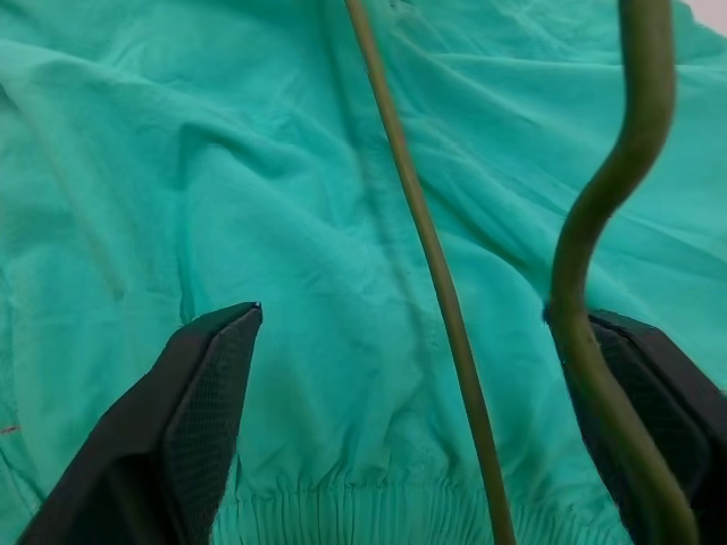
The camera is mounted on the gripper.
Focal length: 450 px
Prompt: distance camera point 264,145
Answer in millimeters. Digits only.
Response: 152

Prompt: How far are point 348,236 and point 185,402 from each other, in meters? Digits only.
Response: 0.093

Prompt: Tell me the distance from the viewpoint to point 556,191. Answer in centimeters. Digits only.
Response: 17.0

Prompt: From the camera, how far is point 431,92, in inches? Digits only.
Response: 6.7

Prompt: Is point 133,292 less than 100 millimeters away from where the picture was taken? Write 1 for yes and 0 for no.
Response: 0

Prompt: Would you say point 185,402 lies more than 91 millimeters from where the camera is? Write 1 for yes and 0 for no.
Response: 0

